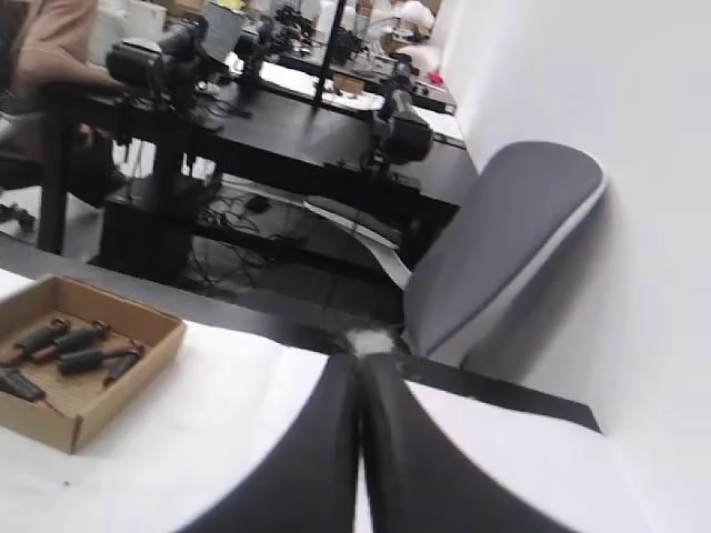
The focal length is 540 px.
> Farther one, the surface at [171, 136] or the surface at [176, 187]?
The surface at [176, 187]
> Distance between the surface at [171, 136] and the surface at [628, 119] please
(Unit: feet)
3.4 feet
> Is the surface at [267, 102] at a shallower depth than the surface at [628, 119]?
No
> Looking at this photo, what's the depth of the surface at [346, 273] in feet?
8.2 feet
